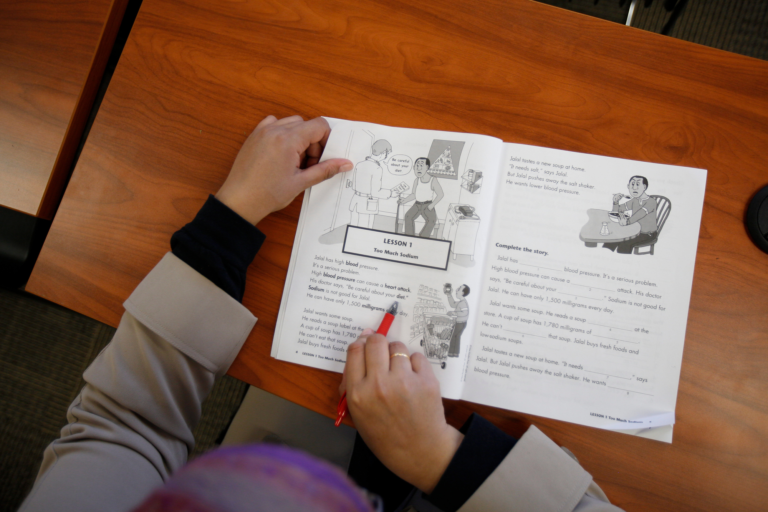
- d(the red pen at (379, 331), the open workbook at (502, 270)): 14.2 cm
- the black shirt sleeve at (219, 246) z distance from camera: 47.7 cm
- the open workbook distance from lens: 47.9 cm
